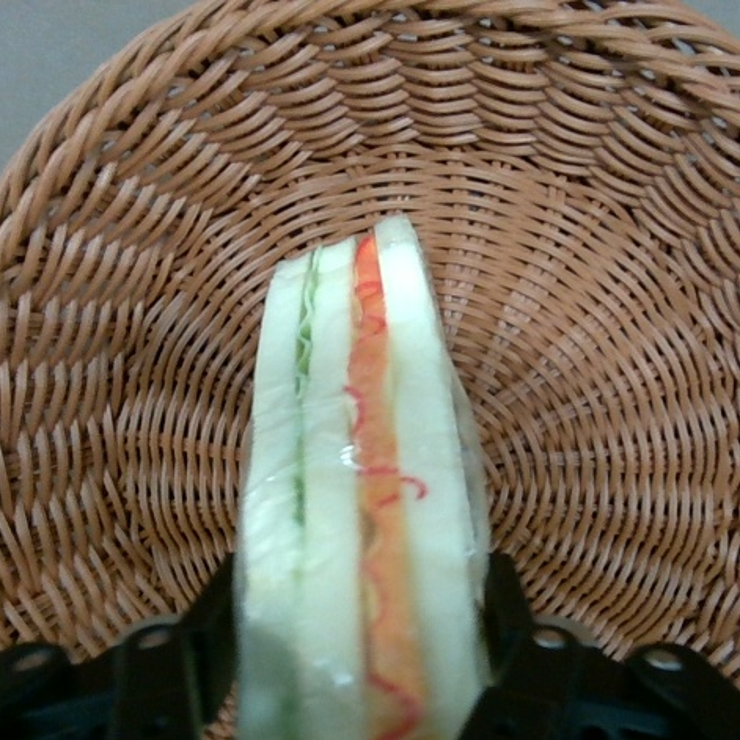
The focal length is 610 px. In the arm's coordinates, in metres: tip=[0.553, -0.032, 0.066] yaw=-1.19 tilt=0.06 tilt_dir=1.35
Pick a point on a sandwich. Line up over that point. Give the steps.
Sandwich: pixel (357, 519)
Spot straight below the gripper: (372, 580)
Offset right in the image ≈ 0.002 m
Offset up in the image ≈ 0.029 m
Image right, in the arm's axes = (cos(yaw), sin(yaw)) = (cos(-1.19), sin(-1.19)) = (0.372, -0.928)
Image up, in the arm's axes = (-sin(yaw), cos(yaw)) = (0.928, 0.372)
Move = offset right × image right + offset up × image up = 0.002 × (0.372, -0.928) + 0.029 × (0.928, 0.372) = (0.028, 0.009) m
New position = tip + move = (0.553, -0.032) + (0.028, 0.009) = (0.581, -0.023) m
Length of the move = √(0.028² + 0.009²) = 0.029 m
Lined up already (within 0.02 m)? 0.029 ≥ 0.02, so no
